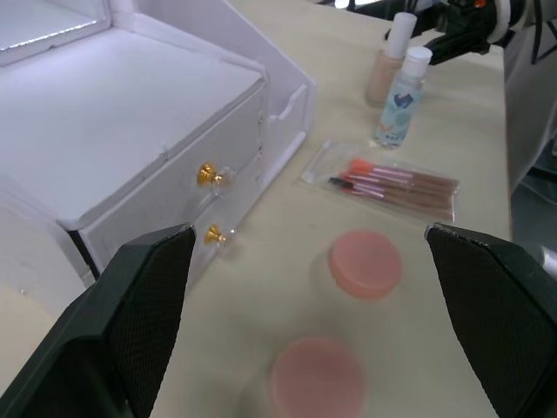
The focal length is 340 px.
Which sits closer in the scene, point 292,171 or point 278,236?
point 278,236

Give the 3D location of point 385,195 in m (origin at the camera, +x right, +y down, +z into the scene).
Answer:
(0.101, -0.011, 0.321)

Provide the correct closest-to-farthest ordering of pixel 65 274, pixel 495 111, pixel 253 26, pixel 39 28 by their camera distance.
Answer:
1. pixel 65 274
2. pixel 39 28
3. pixel 253 26
4. pixel 495 111

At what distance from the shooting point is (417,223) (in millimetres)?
302

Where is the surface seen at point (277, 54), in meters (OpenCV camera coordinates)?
(-0.002, -0.147, 0.326)

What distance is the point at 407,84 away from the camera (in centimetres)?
33.3

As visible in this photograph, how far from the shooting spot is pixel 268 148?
0.293 m

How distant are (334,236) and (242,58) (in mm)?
154

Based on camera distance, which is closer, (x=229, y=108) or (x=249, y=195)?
(x=229, y=108)

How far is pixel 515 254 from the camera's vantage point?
0.229 ft

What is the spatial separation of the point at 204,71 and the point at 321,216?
153mm

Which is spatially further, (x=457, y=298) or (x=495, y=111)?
(x=495, y=111)

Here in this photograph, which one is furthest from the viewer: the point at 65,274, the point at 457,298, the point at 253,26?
the point at 253,26

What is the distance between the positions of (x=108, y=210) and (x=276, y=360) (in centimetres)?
12.7

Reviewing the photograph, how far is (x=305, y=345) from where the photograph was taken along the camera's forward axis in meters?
0.206

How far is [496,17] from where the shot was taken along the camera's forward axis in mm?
381

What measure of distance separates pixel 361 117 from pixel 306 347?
30.7 centimetres

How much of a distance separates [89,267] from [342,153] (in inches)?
11.25

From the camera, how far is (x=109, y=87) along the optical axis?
7.65 inches

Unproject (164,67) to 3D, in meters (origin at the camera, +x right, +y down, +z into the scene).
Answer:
(-0.074, -0.089, 0.216)

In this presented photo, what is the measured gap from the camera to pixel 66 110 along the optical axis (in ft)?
0.576

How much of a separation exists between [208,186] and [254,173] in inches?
2.76

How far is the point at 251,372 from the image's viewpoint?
0.203 meters
